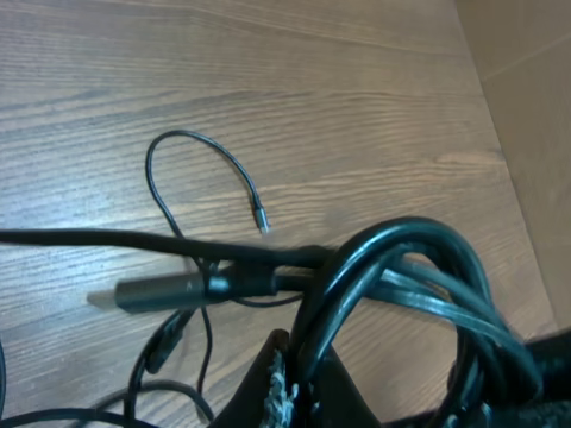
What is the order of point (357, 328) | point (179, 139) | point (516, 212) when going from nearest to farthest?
1. point (179, 139)
2. point (357, 328)
3. point (516, 212)

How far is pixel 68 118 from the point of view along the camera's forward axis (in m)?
0.356

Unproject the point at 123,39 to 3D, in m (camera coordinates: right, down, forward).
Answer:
(-0.164, -0.177, 0.400)

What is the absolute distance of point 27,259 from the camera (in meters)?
0.318

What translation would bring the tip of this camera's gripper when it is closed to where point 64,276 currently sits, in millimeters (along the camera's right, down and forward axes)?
(-187, 18, 234)

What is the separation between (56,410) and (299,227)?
289 mm

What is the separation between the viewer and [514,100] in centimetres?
77.2

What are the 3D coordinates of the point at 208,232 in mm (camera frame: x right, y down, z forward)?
(-79, 19, 406)

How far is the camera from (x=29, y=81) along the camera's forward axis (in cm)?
34.6

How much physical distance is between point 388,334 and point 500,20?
27.00 inches

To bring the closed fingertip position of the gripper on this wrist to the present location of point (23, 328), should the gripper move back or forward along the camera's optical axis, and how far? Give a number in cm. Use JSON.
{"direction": "forward", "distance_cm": 21.2}

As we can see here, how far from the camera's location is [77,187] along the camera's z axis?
34.8 centimetres

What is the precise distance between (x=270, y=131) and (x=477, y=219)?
0.447 m

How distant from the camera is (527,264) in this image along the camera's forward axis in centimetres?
76.7

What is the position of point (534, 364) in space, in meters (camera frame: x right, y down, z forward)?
(0.070, 0.042, 0.104)

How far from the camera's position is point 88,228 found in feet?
1.135

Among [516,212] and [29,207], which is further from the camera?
[516,212]

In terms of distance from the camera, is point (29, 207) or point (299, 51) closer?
point (29, 207)

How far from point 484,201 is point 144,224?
628 millimetres

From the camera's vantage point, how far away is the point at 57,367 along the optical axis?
0.313 metres

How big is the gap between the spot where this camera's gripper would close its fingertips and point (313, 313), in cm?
2.2

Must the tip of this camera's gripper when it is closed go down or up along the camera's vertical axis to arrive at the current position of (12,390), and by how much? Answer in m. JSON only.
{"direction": "down", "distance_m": 0.098}

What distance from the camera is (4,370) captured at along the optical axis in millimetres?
295

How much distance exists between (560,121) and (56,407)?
2.884 ft

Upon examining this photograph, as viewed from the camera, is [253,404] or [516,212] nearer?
[253,404]

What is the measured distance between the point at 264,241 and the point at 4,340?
0.800ft

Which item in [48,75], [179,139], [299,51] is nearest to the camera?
[48,75]
